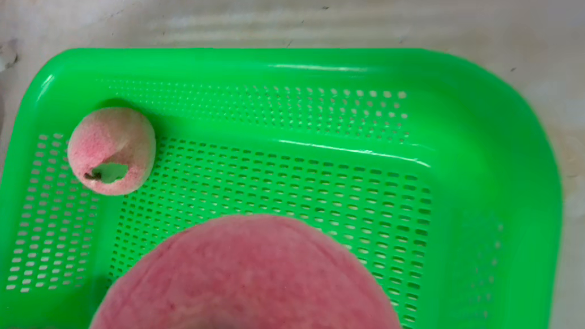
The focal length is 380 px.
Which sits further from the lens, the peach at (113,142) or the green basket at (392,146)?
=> The peach is farther.
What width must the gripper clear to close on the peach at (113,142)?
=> Maybe 2.8 inches.
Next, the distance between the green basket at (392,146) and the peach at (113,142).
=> Roughly 8.6 inches.
